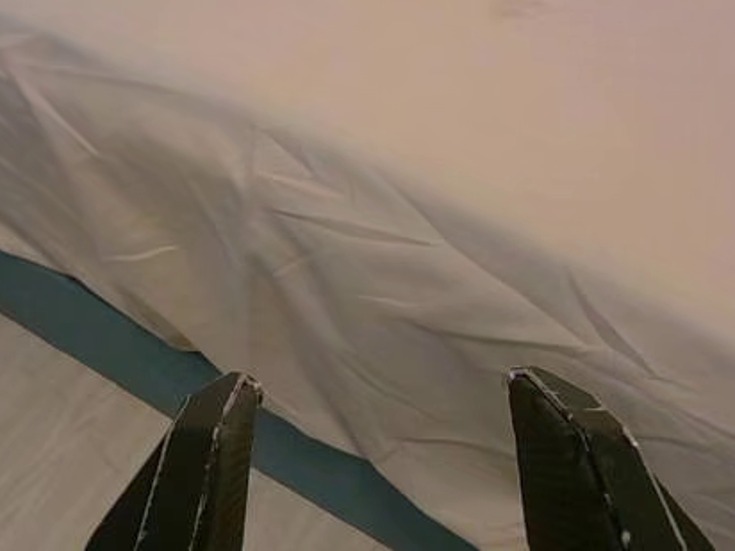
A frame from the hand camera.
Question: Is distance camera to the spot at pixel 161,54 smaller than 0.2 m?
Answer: no

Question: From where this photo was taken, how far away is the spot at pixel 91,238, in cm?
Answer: 44.2 cm

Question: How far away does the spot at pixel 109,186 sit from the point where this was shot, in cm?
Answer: 39.5 cm

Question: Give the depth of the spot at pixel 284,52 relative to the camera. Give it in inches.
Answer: 13.9 in

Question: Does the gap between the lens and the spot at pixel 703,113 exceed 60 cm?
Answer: no

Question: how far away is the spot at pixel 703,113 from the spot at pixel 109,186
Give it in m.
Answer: 0.294 m

